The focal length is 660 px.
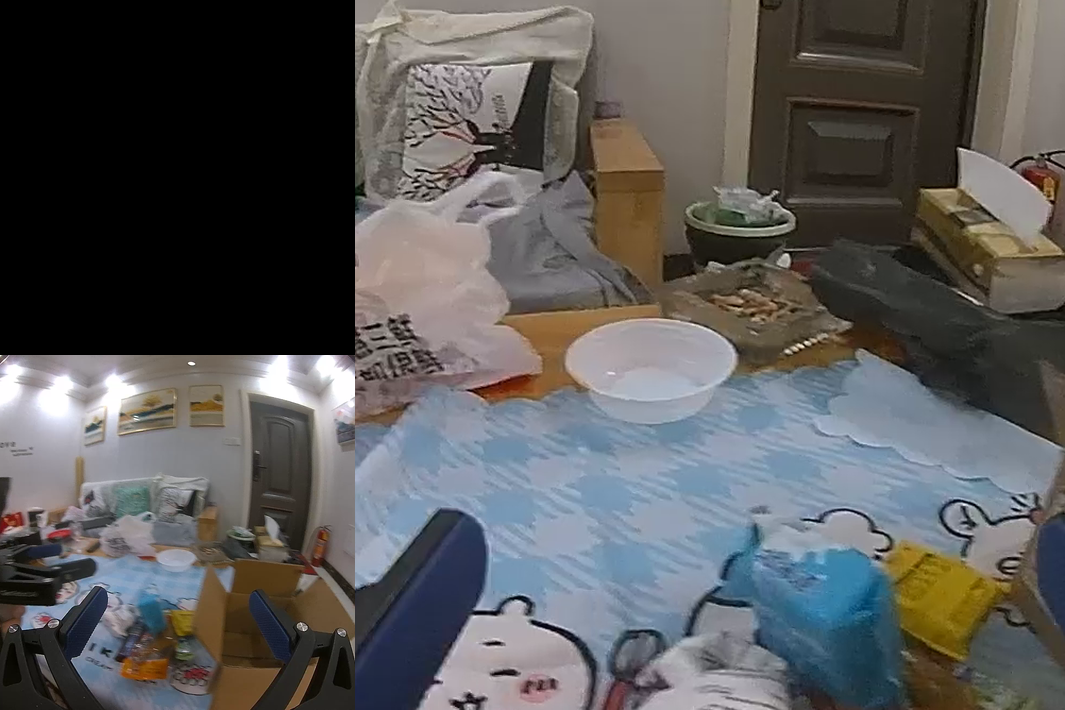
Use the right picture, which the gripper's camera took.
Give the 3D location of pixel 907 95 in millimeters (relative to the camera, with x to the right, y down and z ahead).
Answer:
(689, -919, 2097)

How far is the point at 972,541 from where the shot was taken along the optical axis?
15.82 inches

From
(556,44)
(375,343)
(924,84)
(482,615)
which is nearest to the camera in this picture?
(482,615)

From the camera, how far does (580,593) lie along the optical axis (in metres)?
0.361

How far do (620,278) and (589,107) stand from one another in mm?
776

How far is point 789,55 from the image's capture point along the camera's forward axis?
1948mm

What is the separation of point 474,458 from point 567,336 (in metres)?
0.207

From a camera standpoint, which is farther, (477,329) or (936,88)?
(936,88)

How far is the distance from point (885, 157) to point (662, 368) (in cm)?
188.8

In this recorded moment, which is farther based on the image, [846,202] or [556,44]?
[846,202]

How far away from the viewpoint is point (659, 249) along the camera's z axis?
1.172m

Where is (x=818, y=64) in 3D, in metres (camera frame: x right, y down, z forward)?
(0.350, -0.961, 1.981)

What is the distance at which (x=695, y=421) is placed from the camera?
0.528 metres

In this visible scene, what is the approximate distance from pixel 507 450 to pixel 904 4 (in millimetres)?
2090

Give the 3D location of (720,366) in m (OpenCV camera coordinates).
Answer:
(0.008, 0.009, 0.551)

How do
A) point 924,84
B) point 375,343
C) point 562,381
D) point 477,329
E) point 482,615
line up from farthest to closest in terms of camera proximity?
point 924,84
point 562,381
point 477,329
point 375,343
point 482,615

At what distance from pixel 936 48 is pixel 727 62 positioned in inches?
33.35

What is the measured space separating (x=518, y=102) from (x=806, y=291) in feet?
3.609

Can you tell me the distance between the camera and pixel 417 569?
0.091 m

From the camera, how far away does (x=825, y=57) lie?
1.975 metres

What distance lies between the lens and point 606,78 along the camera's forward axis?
165.8cm

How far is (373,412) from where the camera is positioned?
0.496m

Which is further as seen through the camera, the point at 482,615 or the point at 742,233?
the point at 742,233
